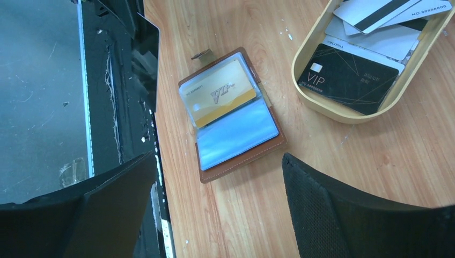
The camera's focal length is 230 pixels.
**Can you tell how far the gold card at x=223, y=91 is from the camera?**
28.9 centimetres.

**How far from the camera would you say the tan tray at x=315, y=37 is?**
25.2 centimetres.

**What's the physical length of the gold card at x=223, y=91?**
8.5 centimetres.

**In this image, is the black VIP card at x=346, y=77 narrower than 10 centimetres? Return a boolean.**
True

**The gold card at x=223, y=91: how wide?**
5.5 centimetres.

